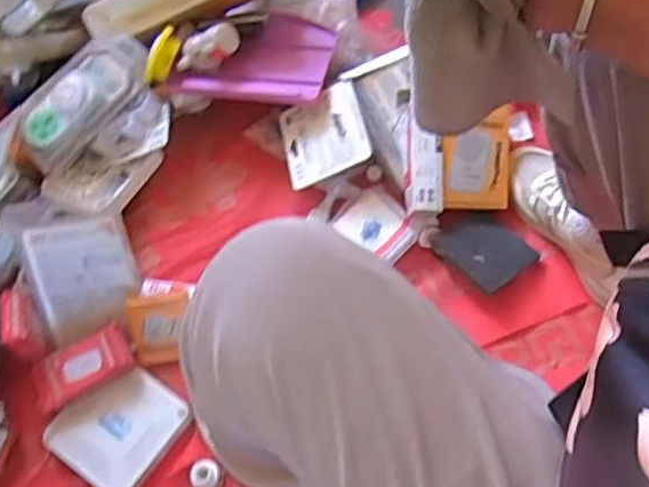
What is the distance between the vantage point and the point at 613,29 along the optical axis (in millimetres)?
371

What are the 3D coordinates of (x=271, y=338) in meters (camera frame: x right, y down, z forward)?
(-0.027, 0.048, 0.346)

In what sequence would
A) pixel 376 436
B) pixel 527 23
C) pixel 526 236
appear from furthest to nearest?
1. pixel 526 236
2. pixel 527 23
3. pixel 376 436

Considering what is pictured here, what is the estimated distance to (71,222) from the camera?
32.05 inches

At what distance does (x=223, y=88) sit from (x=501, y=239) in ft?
1.33

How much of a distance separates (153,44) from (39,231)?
0.28 m

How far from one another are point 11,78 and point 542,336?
779 millimetres

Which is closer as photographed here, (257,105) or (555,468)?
(555,468)

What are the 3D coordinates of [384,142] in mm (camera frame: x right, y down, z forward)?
(77, -129, 870)

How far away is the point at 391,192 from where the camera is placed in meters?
0.90

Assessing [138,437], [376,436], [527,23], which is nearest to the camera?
[376,436]

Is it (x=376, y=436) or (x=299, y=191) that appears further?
(x=299, y=191)

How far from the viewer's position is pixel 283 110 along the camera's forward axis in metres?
0.92

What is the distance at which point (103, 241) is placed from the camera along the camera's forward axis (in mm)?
818

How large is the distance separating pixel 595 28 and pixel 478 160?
47.0 cm

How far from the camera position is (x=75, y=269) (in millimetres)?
820

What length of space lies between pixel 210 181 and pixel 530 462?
0.69m

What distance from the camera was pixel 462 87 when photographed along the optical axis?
0.43 m

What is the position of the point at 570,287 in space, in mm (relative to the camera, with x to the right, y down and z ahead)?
(303, 54, 820)

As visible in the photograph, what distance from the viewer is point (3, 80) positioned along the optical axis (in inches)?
37.77

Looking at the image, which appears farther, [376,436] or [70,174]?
[70,174]

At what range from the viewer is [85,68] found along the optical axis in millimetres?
925

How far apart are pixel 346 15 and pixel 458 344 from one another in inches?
28.47
